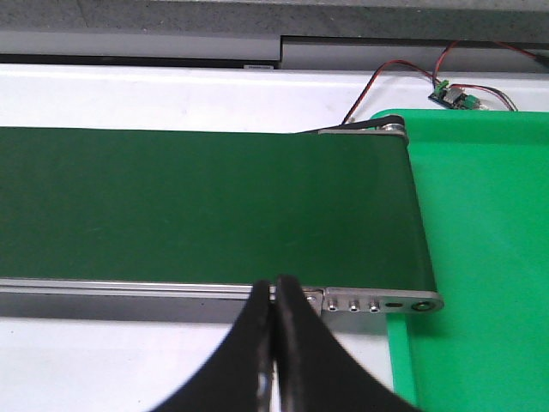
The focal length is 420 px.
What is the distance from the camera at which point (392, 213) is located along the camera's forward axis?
32.4 centimetres

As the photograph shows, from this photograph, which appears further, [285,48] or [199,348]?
[285,48]

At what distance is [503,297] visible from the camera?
348 millimetres

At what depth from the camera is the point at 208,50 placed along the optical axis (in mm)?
535

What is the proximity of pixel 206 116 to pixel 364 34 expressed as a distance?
204 mm

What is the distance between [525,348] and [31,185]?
0.405 metres

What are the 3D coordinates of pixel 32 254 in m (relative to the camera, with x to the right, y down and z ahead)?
(-0.171, 0.042, 0.304)

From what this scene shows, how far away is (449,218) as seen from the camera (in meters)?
0.397

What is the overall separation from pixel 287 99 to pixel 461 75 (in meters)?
0.226

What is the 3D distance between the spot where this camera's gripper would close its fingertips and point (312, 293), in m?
0.174

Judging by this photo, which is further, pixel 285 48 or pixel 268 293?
pixel 285 48

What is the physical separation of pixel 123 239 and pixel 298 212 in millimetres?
132

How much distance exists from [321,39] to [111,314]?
0.387 meters

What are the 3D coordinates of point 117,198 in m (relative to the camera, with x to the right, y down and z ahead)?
(-0.121, 0.002, 0.334)

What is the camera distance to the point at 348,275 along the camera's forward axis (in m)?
0.292

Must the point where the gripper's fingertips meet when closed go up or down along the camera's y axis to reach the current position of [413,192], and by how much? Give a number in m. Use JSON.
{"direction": "up", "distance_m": 0.035}

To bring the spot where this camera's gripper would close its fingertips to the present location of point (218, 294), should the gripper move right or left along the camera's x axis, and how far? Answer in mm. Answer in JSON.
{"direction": "left", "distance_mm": 40}

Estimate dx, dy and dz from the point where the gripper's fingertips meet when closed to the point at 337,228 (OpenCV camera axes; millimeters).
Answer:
(46, -8, 199)

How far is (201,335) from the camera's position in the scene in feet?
1.101

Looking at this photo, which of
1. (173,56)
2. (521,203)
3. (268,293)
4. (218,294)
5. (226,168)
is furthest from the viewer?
(173,56)

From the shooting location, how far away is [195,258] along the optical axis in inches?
11.88

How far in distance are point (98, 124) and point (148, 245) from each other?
234 millimetres

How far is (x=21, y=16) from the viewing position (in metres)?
0.481

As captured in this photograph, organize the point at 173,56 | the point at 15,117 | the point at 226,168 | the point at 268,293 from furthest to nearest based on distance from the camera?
the point at 173,56 → the point at 15,117 → the point at 226,168 → the point at 268,293

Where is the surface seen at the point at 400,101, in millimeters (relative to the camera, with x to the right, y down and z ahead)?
(153, -112, 505)

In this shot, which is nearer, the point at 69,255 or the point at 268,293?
the point at 268,293

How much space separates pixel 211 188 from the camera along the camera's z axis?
1.115 feet
